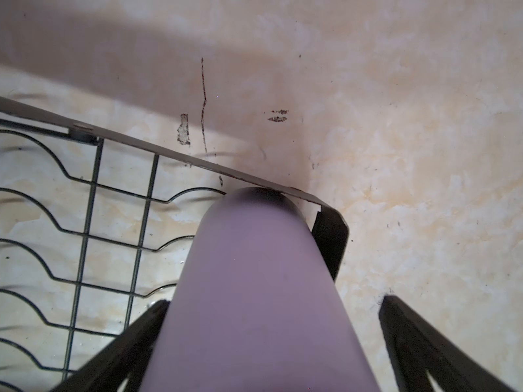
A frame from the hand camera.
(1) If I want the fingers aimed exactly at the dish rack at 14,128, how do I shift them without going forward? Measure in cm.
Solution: 17.8 to the left and 5.8 up
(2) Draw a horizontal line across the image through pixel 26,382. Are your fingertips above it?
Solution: yes
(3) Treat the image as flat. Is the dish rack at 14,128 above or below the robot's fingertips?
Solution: above
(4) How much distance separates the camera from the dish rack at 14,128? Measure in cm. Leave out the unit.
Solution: 14.9
